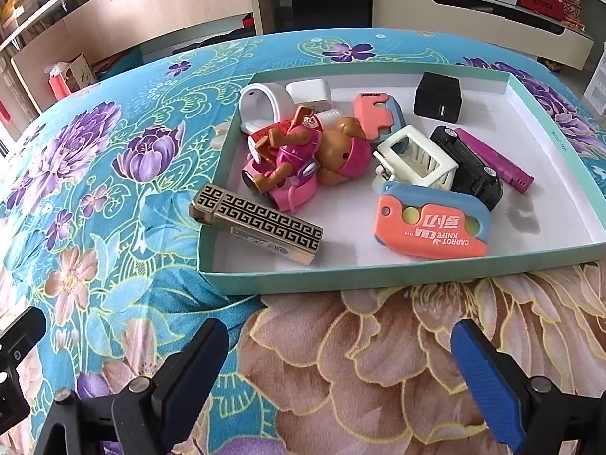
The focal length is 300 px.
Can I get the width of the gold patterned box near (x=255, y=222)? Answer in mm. ~22 millimeters.
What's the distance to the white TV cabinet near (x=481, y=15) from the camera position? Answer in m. ~0.979 meters.
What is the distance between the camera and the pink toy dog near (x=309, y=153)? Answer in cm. ~19.0 centimeters.
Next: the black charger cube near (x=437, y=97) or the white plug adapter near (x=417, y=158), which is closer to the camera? The white plug adapter.
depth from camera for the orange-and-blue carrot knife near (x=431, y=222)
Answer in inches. ~6.6 inches.
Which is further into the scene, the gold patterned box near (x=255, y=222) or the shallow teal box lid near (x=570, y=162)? The shallow teal box lid.
